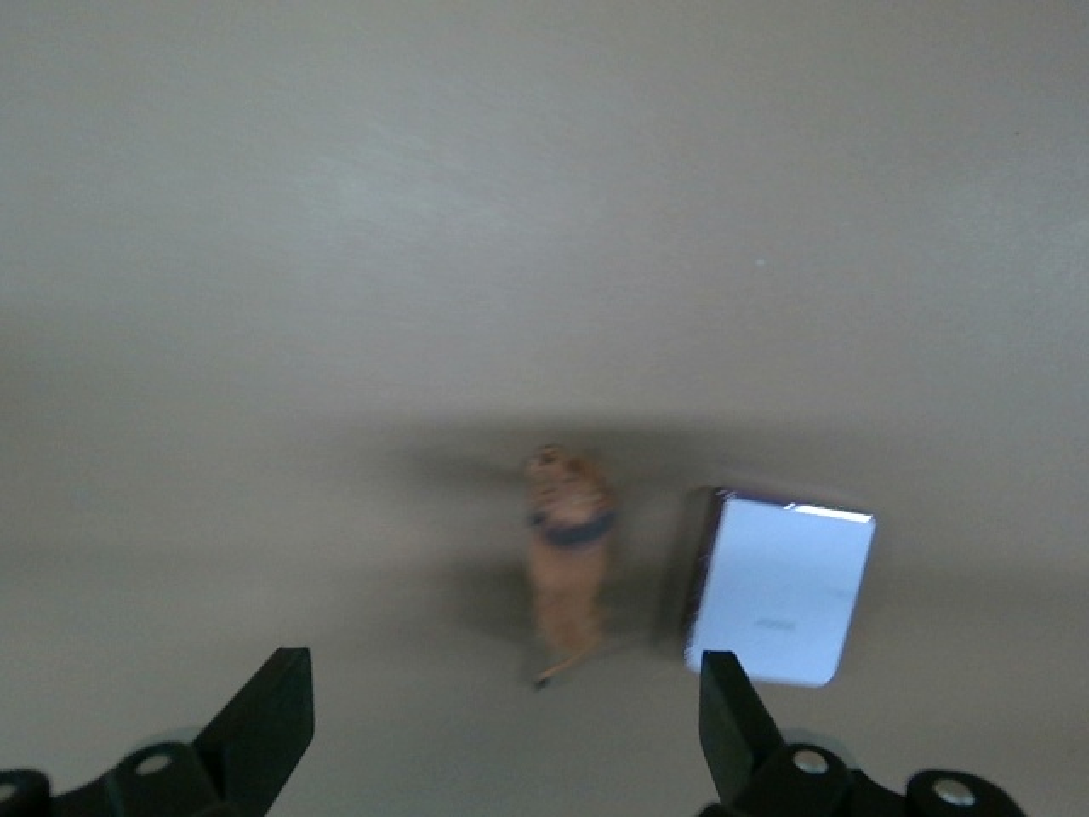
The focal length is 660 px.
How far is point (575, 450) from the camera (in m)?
0.30
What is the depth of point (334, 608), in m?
0.31
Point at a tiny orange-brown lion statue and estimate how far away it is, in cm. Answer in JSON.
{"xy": [572, 509], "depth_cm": 24.1}
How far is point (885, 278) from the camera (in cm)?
29.6
